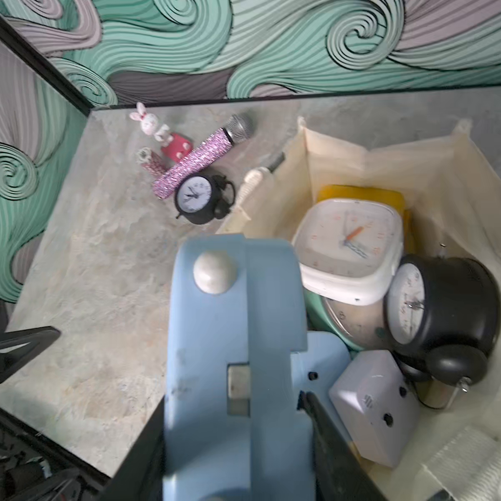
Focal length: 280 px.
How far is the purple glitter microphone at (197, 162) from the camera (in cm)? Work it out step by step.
Physical size ≈ 23.5 cm
Opposite edges: (157, 196), (248, 120)
Size in the image = √((248 - 157)² + (196 - 120)²) = 119 px
Distance = focal length × physical size / size in the image = 280 × 23.5 / 119 = 55.3 cm
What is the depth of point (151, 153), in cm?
57.1
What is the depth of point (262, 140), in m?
0.56
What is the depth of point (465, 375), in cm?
18.9
